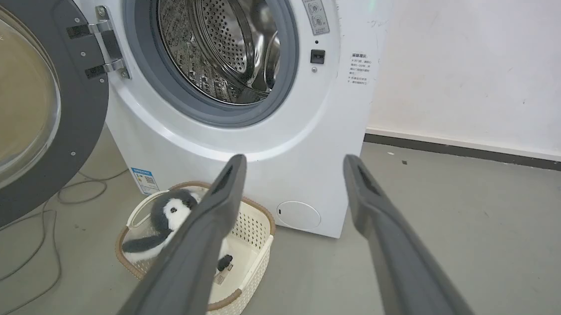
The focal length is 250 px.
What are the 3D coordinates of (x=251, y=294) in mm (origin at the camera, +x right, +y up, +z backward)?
(-60, -289, -521)

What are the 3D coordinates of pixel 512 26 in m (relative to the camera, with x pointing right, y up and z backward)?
(0.677, 0.382, -0.637)

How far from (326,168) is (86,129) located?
18.80 inches

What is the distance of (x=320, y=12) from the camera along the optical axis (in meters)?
0.346

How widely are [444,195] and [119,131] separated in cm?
98.2

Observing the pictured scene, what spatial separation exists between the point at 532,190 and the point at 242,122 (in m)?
1.014

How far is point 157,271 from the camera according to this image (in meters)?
0.063

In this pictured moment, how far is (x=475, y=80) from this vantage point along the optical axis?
2.480 feet

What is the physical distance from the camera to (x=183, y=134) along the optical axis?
58.0 centimetres

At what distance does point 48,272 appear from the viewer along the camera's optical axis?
0.608 metres

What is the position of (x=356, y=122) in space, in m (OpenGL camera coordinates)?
(0.132, 0.060, -0.417)

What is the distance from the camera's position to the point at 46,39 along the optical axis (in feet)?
1.247

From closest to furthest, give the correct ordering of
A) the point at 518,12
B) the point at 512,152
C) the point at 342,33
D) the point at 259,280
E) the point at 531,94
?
1. the point at 342,33
2. the point at 259,280
3. the point at 518,12
4. the point at 531,94
5. the point at 512,152

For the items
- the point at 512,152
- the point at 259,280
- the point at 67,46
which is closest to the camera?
the point at 67,46

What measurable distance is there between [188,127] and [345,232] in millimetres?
499

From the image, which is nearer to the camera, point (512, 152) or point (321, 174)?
point (321, 174)

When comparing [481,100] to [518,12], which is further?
[481,100]

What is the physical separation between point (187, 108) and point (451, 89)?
0.837 metres

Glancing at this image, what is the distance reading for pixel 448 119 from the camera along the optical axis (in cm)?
86.0

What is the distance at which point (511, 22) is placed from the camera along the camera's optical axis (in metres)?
0.633

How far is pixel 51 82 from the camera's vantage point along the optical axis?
0.407m

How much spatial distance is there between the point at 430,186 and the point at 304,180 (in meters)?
0.547

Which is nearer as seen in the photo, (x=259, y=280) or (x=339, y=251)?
(x=259, y=280)
